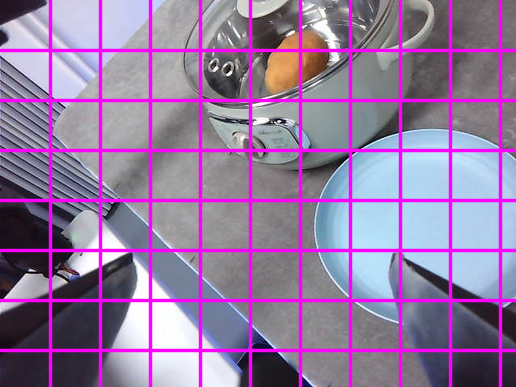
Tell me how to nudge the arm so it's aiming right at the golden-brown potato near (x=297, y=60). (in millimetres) Right by 37 millimeters, up by 62 millimeters.
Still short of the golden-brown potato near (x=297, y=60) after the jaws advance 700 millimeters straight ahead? No.
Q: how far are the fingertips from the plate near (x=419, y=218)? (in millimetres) 276 millimeters.
